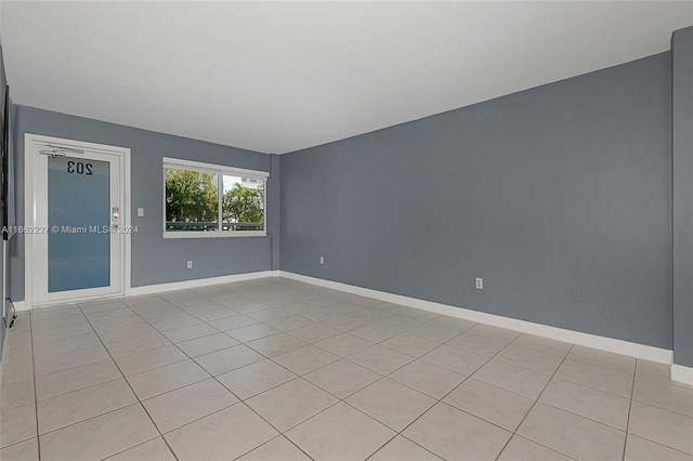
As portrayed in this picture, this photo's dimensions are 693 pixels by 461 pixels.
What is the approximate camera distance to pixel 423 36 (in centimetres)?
232

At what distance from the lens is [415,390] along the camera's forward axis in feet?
6.87

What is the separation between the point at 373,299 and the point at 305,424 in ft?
9.61

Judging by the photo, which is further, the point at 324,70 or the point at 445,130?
the point at 445,130

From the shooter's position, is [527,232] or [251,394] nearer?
[251,394]

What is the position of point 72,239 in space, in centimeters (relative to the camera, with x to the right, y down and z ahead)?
(-365, 12, 417)

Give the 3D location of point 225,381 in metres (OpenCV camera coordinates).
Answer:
(-0.84, 1.05, 2.18)

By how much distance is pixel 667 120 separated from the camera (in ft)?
8.18

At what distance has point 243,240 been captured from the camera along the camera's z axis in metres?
5.89

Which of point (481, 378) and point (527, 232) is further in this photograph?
point (527, 232)

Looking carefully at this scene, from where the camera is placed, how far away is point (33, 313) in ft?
12.1

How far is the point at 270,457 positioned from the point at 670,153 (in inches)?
138

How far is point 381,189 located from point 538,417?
325 cm

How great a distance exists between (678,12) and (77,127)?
20.1 feet

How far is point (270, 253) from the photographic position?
6.29 metres

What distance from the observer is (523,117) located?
10.6 ft

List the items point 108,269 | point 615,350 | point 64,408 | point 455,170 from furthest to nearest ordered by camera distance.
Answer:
point 108,269
point 455,170
point 615,350
point 64,408

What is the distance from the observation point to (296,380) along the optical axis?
2205 millimetres

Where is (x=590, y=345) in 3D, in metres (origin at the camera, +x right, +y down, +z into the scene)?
(2.19, 1.03, 2.81)

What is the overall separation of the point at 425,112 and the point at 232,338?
132 inches

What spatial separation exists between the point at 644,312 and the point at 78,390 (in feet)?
14.0

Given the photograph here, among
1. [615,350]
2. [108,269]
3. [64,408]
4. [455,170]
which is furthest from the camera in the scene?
[108,269]

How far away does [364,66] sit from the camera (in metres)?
2.77
